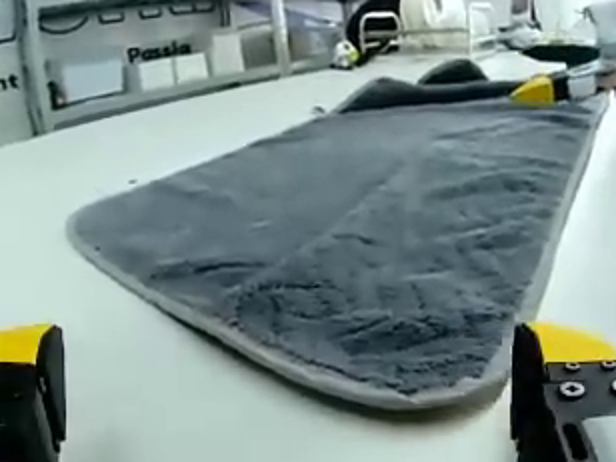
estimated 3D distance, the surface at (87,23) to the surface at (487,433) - 110 inches
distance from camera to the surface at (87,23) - 84 inches
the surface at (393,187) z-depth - 11 inches
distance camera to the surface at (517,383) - 4 inches
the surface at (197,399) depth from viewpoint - 6 inches
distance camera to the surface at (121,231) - 11 inches
